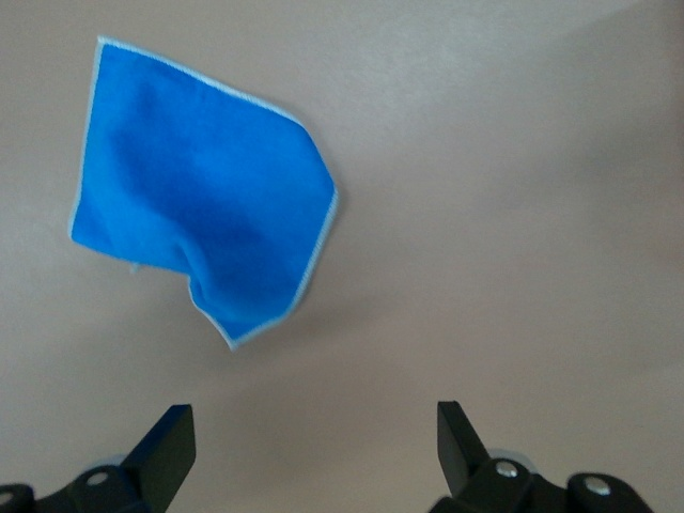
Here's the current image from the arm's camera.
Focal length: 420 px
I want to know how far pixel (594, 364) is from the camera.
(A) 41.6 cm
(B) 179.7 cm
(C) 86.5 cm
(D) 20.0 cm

A

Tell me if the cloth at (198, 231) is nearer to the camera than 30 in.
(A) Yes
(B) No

A

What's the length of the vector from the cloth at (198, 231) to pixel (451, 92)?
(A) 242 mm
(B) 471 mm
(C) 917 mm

A

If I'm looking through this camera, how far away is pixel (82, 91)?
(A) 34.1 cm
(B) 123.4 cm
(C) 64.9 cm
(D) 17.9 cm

A

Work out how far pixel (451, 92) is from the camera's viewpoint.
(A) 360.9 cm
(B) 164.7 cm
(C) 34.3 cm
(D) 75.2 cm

C

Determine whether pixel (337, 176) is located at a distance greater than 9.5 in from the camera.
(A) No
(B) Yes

B

